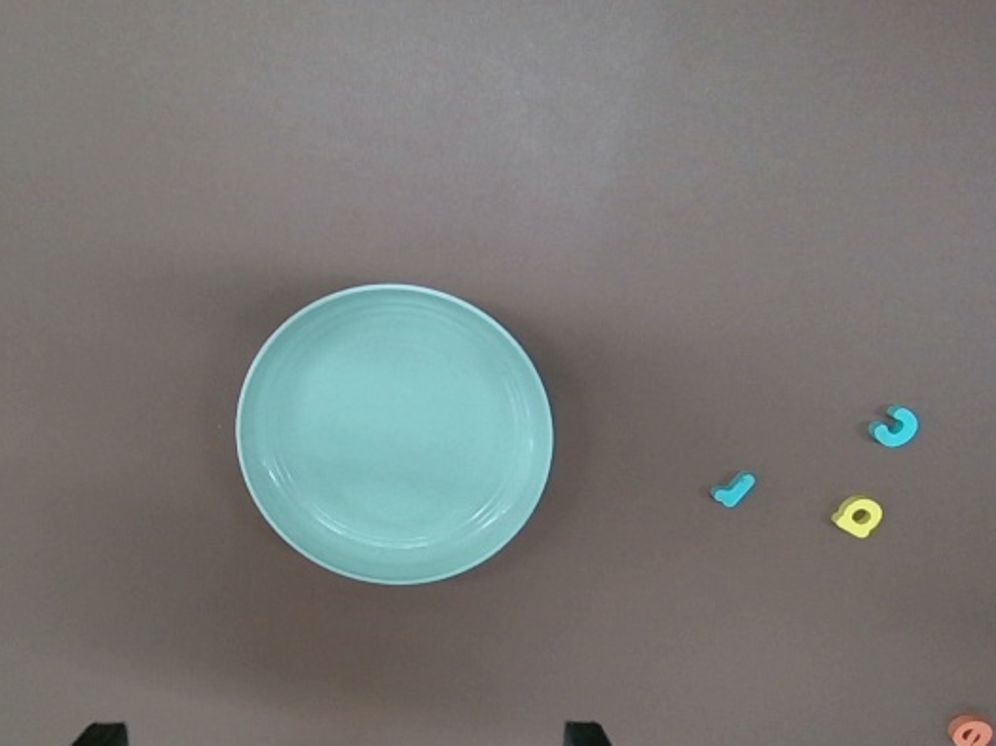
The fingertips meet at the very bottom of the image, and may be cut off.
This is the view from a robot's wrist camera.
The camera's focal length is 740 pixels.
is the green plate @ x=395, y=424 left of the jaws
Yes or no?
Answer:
No
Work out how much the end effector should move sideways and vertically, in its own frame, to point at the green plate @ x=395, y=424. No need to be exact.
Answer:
Right by 0.01 m, up by 0.06 m
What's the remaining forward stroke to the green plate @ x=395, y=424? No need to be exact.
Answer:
0.31 m
